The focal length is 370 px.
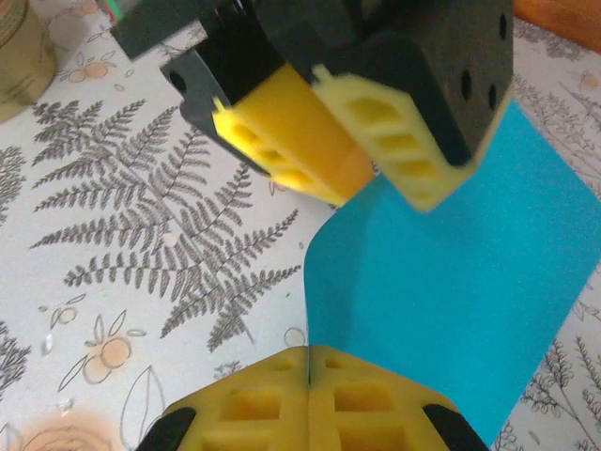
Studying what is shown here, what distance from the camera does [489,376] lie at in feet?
0.47

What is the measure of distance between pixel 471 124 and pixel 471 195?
0.09m

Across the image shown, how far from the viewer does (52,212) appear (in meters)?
0.16

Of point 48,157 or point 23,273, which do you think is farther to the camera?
point 48,157

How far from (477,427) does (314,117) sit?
126mm

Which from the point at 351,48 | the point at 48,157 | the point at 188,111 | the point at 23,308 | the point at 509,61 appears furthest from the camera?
the point at 48,157

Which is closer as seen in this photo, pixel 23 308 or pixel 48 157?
pixel 23 308

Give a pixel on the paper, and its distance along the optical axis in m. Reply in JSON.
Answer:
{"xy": [441, 282], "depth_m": 0.145}

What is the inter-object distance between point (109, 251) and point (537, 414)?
0.18m

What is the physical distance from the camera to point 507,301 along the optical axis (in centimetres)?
15.4

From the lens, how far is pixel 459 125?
0.232 ft

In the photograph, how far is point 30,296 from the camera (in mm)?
141

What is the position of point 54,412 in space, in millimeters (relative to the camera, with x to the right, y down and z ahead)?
(-85, 64, 124)

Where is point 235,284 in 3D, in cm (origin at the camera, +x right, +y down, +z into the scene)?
(-2.8, 2.5, 15.3)

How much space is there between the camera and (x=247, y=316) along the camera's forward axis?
0.15 metres

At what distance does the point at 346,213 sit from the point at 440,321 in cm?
5.8

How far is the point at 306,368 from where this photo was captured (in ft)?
0.25

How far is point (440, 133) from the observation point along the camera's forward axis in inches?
2.91
